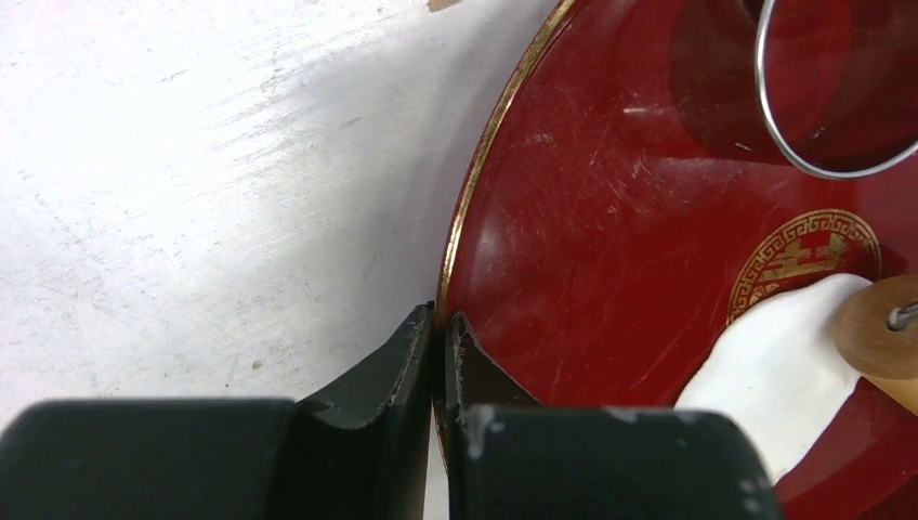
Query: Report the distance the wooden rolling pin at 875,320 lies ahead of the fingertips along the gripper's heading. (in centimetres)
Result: 1.8 centimetres
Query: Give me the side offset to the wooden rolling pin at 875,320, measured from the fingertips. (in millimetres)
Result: Right 168 millimetres
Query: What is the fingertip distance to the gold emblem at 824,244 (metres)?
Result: 0.150 metres
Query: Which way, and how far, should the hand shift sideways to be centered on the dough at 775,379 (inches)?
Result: Right 5.4 inches
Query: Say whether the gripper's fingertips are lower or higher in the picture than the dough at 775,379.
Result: Higher
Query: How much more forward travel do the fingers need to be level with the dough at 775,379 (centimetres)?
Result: 0.6 centimetres
